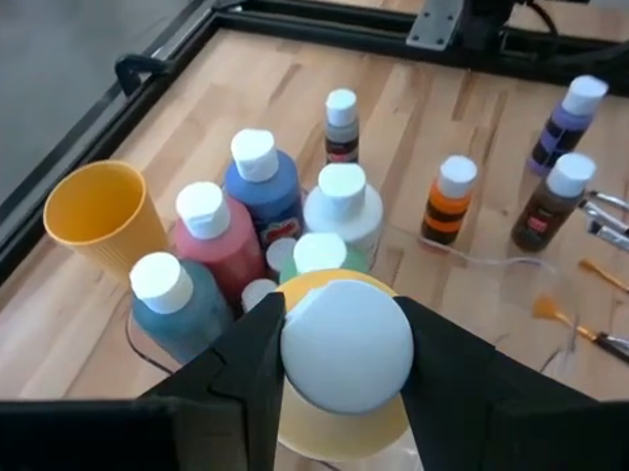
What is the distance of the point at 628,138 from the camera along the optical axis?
462mm

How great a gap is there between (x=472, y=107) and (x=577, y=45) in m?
0.155

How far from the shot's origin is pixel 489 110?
500 millimetres

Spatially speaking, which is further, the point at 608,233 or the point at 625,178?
the point at 625,178

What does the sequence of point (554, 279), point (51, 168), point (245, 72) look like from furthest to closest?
point (51, 168), point (245, 72), point (554, 279)

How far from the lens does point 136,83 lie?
560mm

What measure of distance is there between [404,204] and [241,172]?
0.216 metres

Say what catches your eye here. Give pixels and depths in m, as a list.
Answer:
- white cap (303, 353): 0.084 m

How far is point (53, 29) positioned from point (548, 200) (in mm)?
2789

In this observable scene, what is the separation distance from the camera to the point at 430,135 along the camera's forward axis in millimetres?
484

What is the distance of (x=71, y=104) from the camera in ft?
6.394

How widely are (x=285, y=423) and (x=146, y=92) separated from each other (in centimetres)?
53.1

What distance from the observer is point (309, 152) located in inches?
19.00

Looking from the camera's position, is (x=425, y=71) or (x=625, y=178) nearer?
(x=625, y=178)

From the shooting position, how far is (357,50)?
0.576m

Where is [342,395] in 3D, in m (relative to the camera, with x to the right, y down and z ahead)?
(0.005, 0.031, 0.081)

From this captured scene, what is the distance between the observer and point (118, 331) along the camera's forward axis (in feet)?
1.242

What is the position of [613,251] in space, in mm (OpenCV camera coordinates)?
(271, 15, 391)
